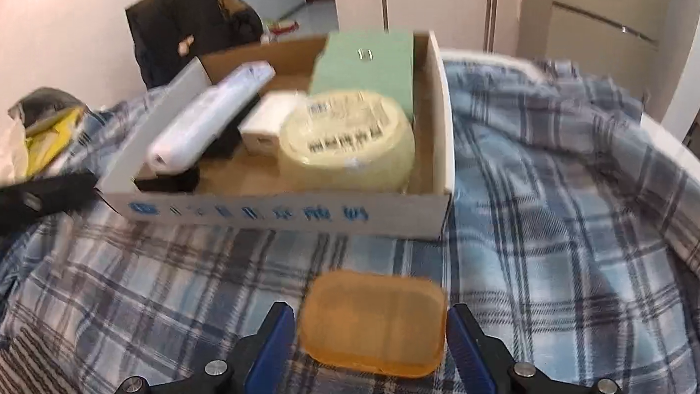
<question>If you measured the orange case located at (373, 324) with a tape, what would you get along its longest side? A rough figure will do. Tell me briefly.</question>
<answer>It comes to about 6 centimetres.</answer>
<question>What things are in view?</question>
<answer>An orange case between gripper fingers, a plaid cloth, and an open box holding a long white object, a small white box, a round pale yellow container and a green box.</answer>
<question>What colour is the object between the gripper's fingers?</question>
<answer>It is orange.</answer>
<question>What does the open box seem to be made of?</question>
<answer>Cardboard.</answer>
<question>the depth at the orange case located at (373, 324)? A rough figure will do. Tell me briefly.</question>
<answer>11 centimetres or so.</answer>
